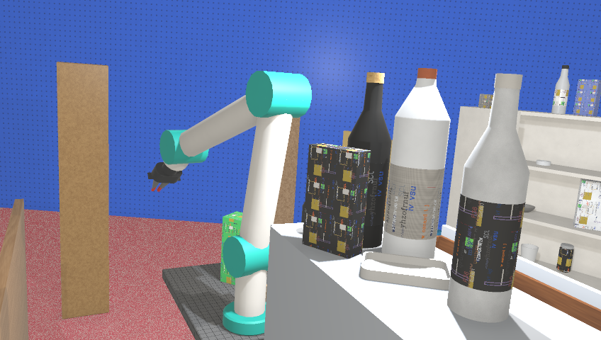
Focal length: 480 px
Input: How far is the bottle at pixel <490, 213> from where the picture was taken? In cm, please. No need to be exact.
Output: 57
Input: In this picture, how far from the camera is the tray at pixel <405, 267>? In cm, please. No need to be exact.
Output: 76
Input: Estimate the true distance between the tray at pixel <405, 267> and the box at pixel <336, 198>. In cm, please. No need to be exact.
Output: 15
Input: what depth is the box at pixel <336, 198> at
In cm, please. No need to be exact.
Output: 79
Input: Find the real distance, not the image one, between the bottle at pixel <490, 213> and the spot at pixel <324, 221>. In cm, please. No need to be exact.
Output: 30
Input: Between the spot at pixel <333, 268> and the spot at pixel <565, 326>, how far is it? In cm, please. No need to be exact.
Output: 31
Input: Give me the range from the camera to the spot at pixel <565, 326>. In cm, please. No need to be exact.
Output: 60
